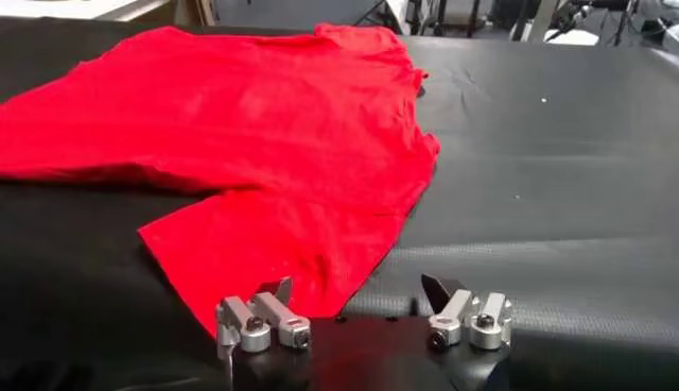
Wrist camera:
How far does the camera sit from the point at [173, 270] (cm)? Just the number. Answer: 23.9
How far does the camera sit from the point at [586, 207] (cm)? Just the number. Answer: 30.4
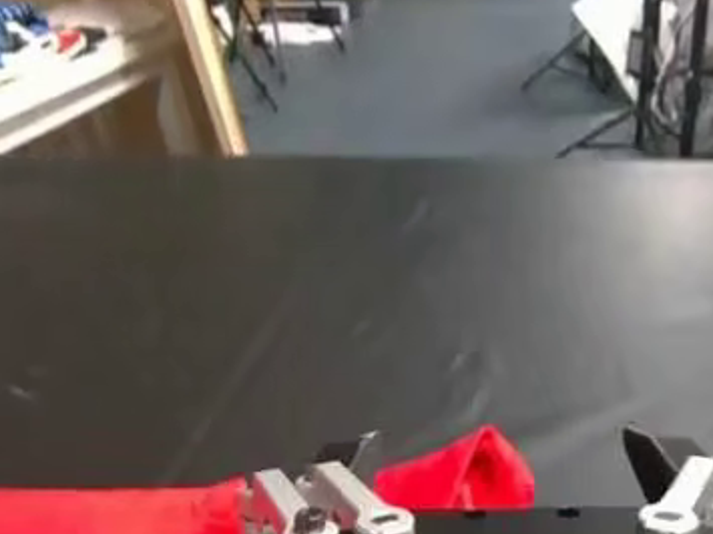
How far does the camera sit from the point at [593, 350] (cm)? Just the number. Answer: 31.6
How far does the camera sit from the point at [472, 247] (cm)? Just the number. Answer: 41.6
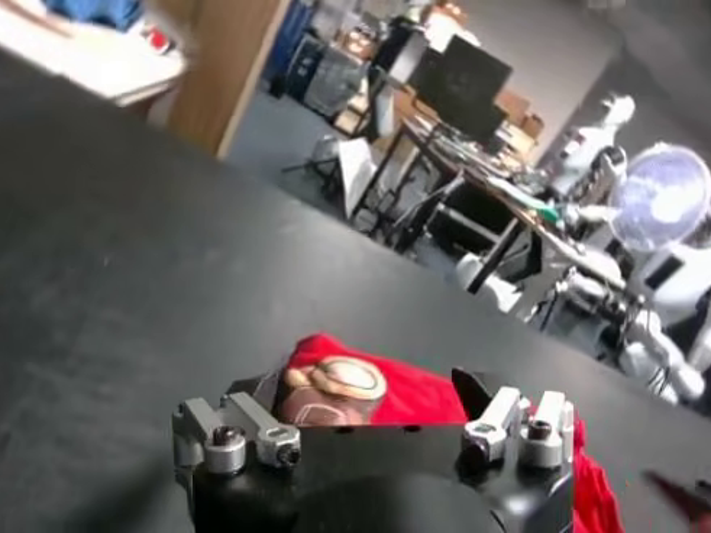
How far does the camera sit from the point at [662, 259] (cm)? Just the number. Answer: 197.5
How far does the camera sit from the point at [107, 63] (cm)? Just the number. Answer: 66.1
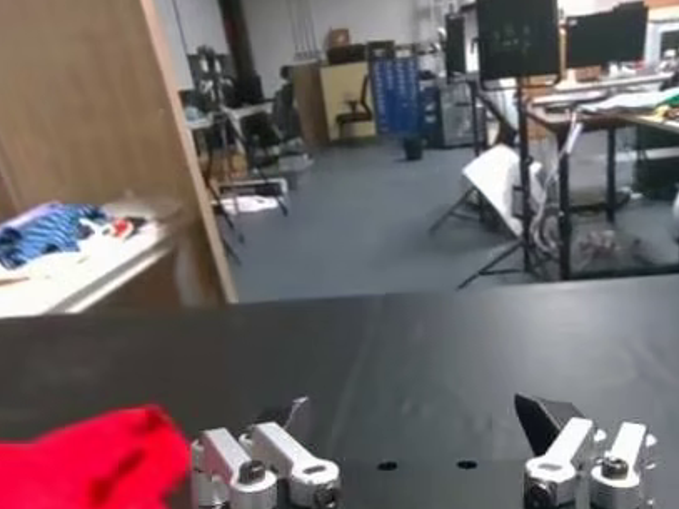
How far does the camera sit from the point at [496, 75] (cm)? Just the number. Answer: 209.9
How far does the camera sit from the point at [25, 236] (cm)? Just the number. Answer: 103.2
